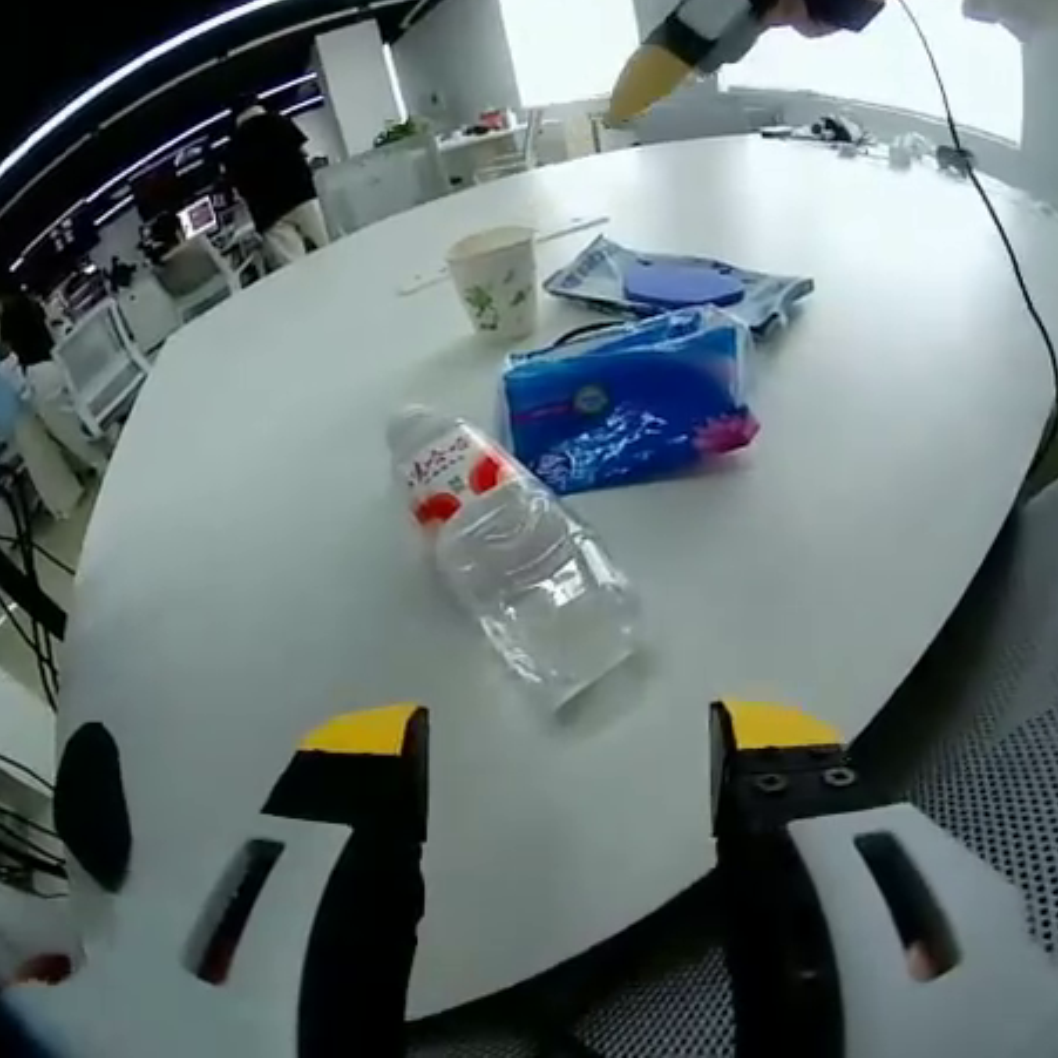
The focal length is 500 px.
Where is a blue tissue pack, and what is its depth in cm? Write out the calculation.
Location: (629, 397)
Endpoints: (504, 433), (747, 374)
Apparent size = √((747 − 504)² + (433 − 374)²) = 250 px
Real size ≈ 13.6 cm
Depth = focal length × real size / apparent size = 500 × 13.6 / 250 = 27.2 cm
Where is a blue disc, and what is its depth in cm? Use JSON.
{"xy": [676, 285], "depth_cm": 39.0}
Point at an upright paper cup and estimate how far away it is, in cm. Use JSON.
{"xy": [493, 280], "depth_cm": 34.3}
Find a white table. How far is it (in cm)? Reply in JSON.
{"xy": [273, 496], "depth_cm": 30.5}
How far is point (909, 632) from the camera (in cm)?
16.7
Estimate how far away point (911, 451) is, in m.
0.23
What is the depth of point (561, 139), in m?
3.16
